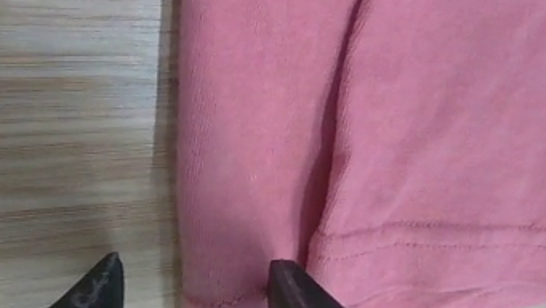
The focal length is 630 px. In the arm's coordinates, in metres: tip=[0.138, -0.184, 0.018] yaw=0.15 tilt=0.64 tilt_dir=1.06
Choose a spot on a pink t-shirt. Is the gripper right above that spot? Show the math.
Pink t-shirt: at (452, 64)
Going straight down, the gripper lands at: (197, 273)
Error right in the picture ≈ 0.072 m
Error up in the picture ≈ 0.044 m
Picture right, in the arm's axes = (cos(yaw), sin(yaw)) = (cos(0.15), sin(0.15)) = (0.989, 0.149)
Picture up, in the arm's axes = (-sin(yaw), cos(yaw)) = (-0.149, 0.989)
Move = error right * picture right + error up * picture up = 0.072 * (0.989, 0.149) + 0.044 * (-0.149, 0.989) = (0.065, 0.054) m
Goal = tip + move = (0.138, -0.184) + (0.065, 0.054) = (0.203, -0.130) m
Distance to move = sqrt(0.065^2 + 0.054^2) = 0.085 m
Lined up (within 0.02 m)? 0.085 >= 0.02, so no
